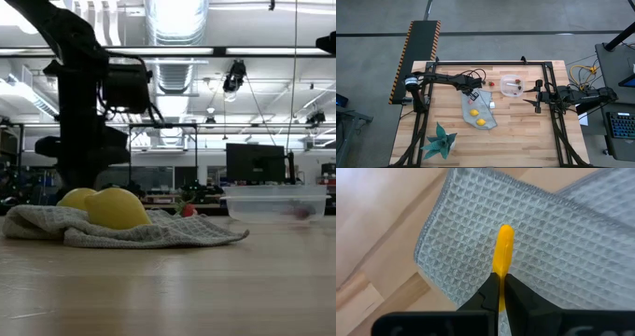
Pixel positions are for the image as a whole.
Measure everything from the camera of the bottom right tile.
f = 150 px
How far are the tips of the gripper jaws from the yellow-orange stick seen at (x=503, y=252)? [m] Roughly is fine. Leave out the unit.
0.02
